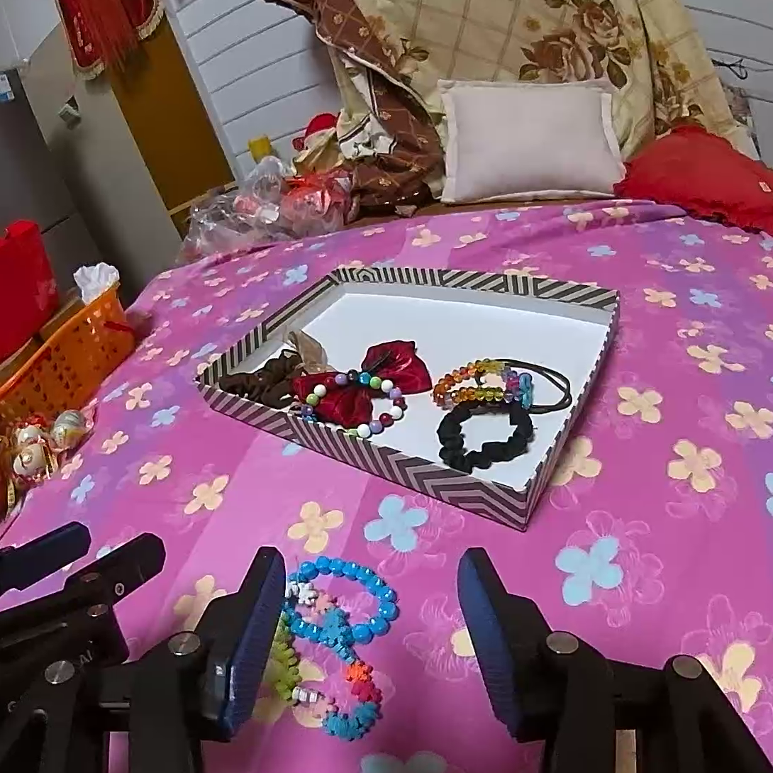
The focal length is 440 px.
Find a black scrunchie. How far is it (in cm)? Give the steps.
Location: (496, 452)
Endpoints: (438, 436), (532, 436)
Size in pixels = 532 − 438 = 94 px
Real size ≈ 6.1 cm
Depth = focal length × real size ÷ size in pixels = 440 × 6.1 ÷ 94 = 28.6 cm
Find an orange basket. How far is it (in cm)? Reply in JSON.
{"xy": [62, 375], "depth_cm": 53.0}
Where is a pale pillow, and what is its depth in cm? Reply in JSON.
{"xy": [520, 141], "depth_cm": 71.2}
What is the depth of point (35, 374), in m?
0.48
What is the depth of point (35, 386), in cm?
48.4
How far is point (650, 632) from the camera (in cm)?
16.2
